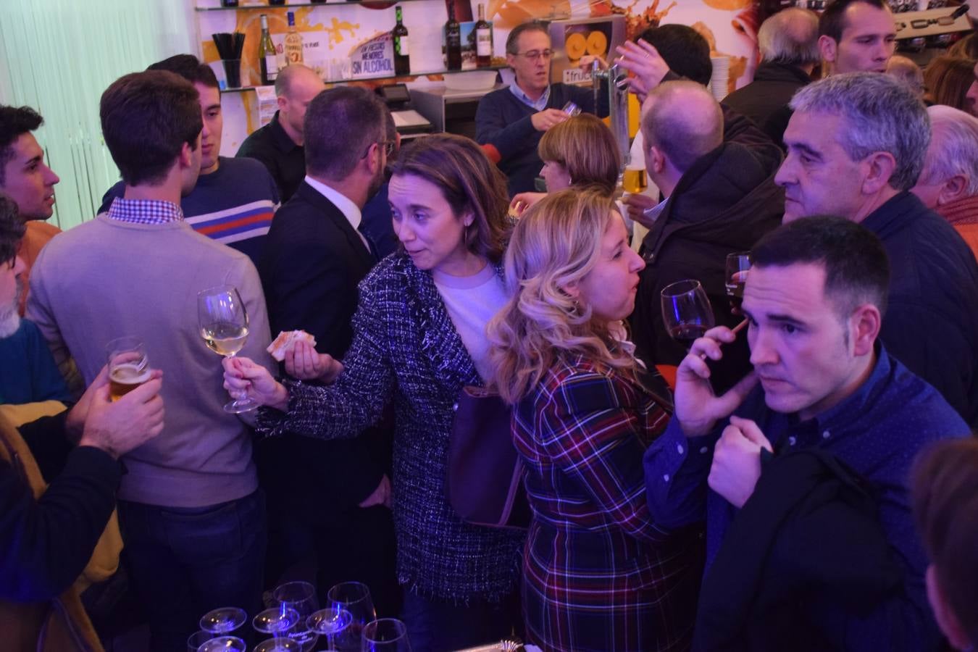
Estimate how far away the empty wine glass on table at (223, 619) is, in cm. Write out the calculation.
Opposite edges: (199, 624), (248, 617)
Real size ≈ 9.3 cm
Size in pixels = √((248 − 199)² + (624 − 617)²) = 49 px
Focal length ≈ 880 px
Depth = focal length × real size / size in pixels = 880 × 9.3 / 49 = 167.0 cm
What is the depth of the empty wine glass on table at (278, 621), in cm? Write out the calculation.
Opposite edges: (252, 621), (298, 621)
Real size ≈ 8.7 cm
Size in pixels = 298 − 252 = 46 px
Depth = focal length × real size / size in pixels = 880 × 8.7 / 46 = 166.4 cm
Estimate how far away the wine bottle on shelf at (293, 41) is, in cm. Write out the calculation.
Opposite edges: (290, 11), (294, 64)
Real size ≈ 33.6 cm
Size in pixels = √((294 − 290)² + (64 − 11)²) = 53 px
Depth = focal length × real size / size in pixels = 880 × 33.6 / 53 = 557.9 cm
